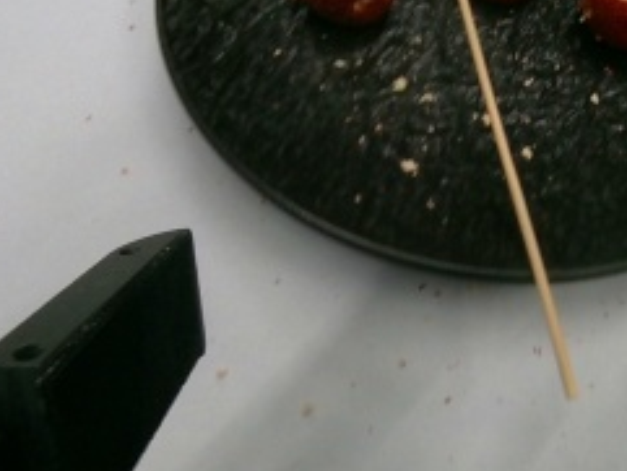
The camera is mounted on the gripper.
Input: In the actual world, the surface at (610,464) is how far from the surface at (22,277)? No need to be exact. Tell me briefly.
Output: Straight line: 16 cm.
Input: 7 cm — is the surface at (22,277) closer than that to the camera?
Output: Nope
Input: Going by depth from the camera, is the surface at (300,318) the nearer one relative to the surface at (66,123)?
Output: Yep
